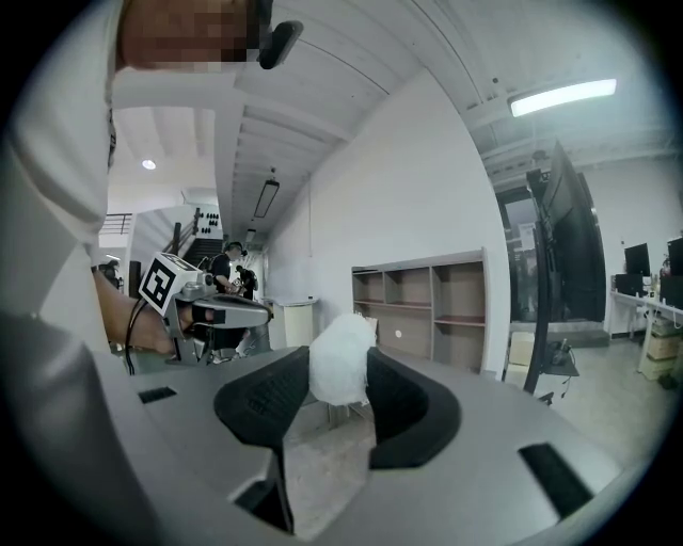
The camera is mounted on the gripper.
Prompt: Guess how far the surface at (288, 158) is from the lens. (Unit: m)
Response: approximately 1.927 meters

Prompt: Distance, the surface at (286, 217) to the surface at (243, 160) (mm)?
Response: approximately 1547 millimeters

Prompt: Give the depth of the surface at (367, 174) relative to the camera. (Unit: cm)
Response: approximately 130.0 centimeters

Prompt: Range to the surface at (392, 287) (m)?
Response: approximately 1.046 meters

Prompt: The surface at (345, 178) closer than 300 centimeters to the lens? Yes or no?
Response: yes

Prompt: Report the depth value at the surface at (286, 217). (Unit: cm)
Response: approximately 327.4 centimeters

